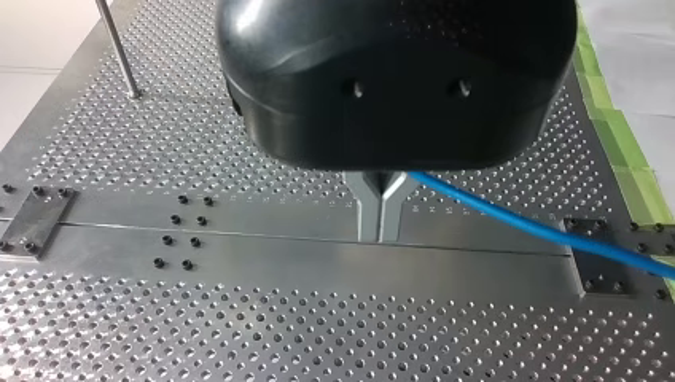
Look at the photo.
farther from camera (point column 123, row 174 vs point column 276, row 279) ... point column 123, row 174
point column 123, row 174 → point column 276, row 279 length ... 252 mm
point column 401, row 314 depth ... 486 mm
